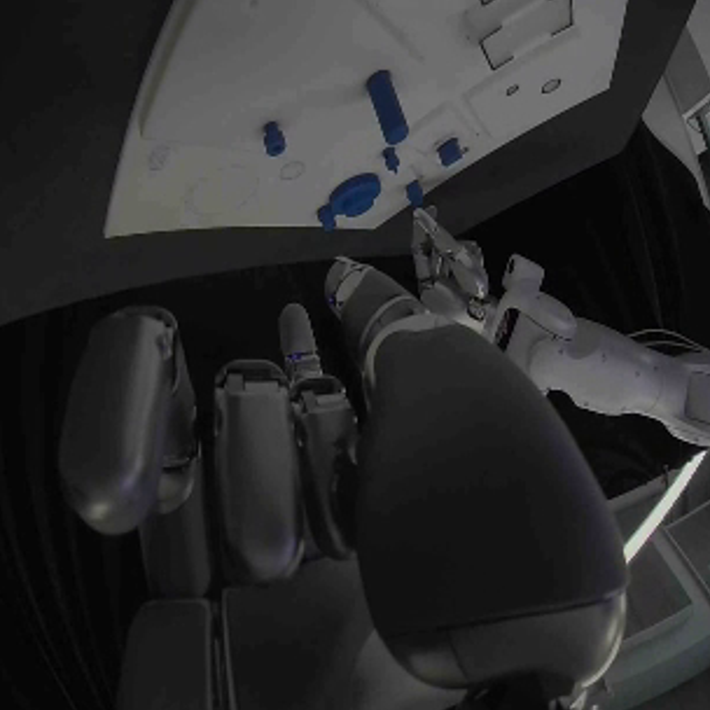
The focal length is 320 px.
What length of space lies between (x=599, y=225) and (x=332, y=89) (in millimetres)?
1459

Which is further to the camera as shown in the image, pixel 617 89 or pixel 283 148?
pixel 617 89

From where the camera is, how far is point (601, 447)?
1045mm

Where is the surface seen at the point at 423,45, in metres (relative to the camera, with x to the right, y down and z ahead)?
(0.042, -0.165, 0.167)

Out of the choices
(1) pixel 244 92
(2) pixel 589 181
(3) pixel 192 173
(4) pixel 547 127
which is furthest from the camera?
(2) pixel 589 181

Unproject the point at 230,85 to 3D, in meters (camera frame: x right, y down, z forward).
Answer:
(-0.065, -0.109, 0.132)

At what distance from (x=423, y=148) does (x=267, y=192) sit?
0.164 metres

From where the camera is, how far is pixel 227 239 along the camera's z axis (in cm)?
32.5

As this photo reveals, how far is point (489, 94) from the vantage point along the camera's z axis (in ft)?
0.755

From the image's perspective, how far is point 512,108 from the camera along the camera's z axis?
26.2 centimetres

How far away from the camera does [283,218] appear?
335mm

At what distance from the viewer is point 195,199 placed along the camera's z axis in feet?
0.746

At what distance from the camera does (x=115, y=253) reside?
23.2 centimetres

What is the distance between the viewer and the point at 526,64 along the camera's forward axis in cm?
19.3

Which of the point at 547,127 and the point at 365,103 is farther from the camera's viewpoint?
the point at 547,127

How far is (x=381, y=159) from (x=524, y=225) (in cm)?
111.1

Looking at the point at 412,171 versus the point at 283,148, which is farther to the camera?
the point at 412,171

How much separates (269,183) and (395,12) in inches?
6.19

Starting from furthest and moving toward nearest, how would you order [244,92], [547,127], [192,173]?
1. [547,127]
2. [192,173]
3. [244,92]

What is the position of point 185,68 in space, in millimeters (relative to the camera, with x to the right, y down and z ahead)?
(-79, -104, 110)

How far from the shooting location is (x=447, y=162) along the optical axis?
0.978 feet

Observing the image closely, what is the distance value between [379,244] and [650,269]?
55.19 inches

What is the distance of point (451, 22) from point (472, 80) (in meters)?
0.074
